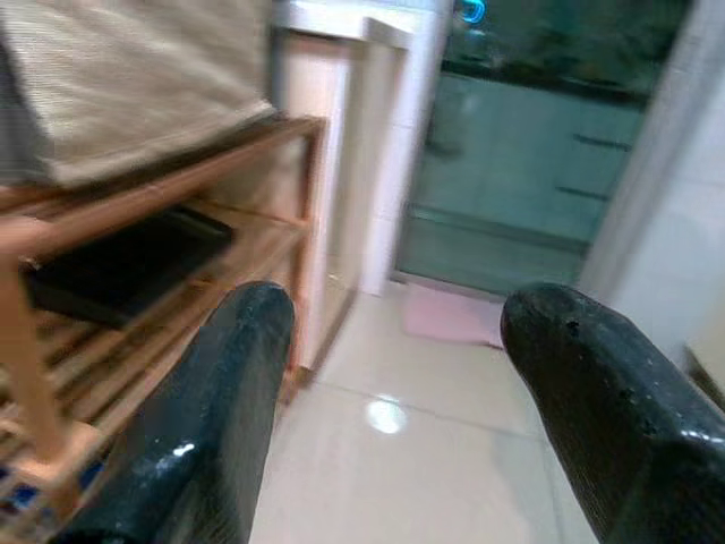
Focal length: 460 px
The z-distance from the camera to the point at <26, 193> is 0.320 meters.
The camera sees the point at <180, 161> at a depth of 0.441 meters.
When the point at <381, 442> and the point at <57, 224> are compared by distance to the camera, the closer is the point at <57, 224>.
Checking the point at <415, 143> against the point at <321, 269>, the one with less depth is the point at <321, 269>.
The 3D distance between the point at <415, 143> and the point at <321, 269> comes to 0.536 meters.
